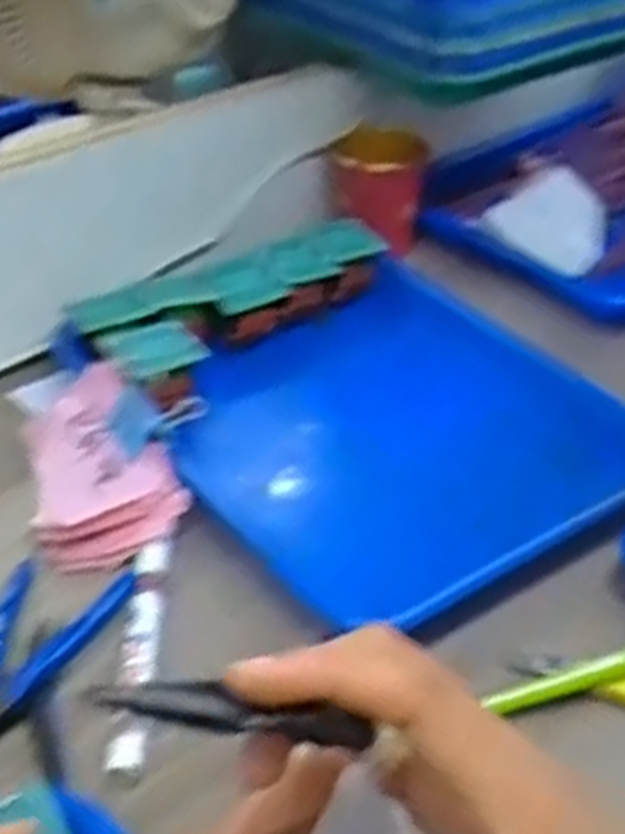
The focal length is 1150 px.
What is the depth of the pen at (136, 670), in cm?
52.3
